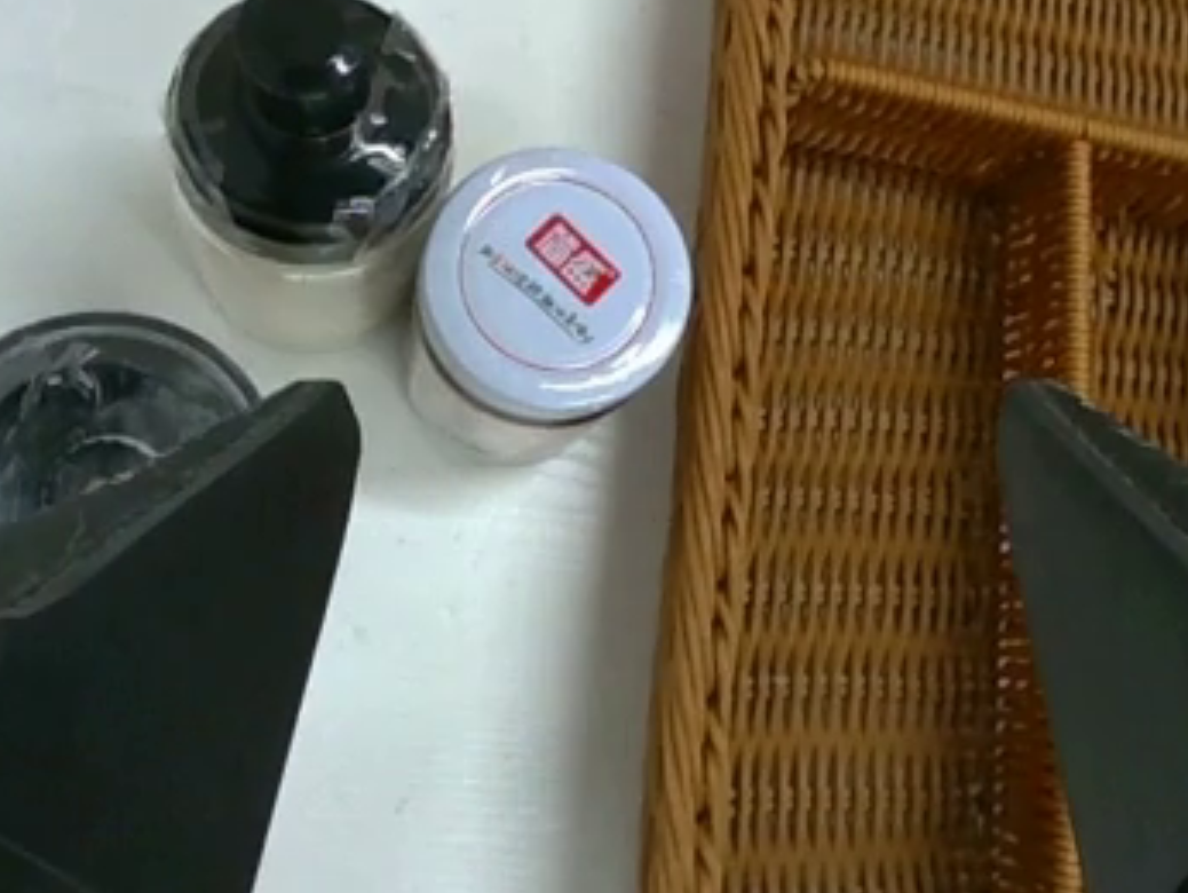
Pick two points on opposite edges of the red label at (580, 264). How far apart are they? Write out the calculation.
Actual span: about 2.1 cm
Endpoints: (540, 224), (606, 290)
Apparent span = sqrt((606 - 540)^2 + (290 - 224)^2) = 93 px
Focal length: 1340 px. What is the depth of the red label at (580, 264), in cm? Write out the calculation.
Distance = focal length * actual span / apparent span = 1340 * 2.1 / 93 = 30.3 cm
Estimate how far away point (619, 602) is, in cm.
37.8
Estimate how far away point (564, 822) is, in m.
0.359
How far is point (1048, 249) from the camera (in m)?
0.393
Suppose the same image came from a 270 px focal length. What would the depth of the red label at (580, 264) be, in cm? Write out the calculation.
Distance = focal length * actual span / apparent span = 270 * 2.1 / 93 = 6.1 cm
